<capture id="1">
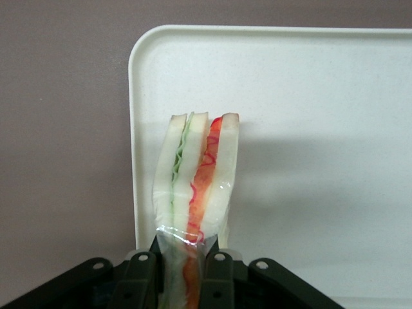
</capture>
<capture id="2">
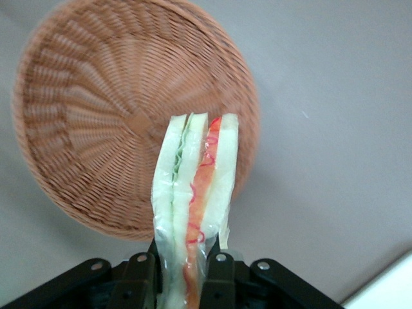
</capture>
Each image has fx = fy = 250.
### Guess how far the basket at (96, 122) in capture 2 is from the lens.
33.6 centimetres

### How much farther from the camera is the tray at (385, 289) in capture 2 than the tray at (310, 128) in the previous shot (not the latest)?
14.5 centimetres

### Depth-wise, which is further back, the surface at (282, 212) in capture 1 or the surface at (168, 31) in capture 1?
the surface at (282, 212) in capture 1

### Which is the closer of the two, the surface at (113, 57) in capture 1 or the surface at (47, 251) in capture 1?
the surface at (113, 57) in capture 1

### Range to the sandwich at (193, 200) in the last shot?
13.6 centimetres

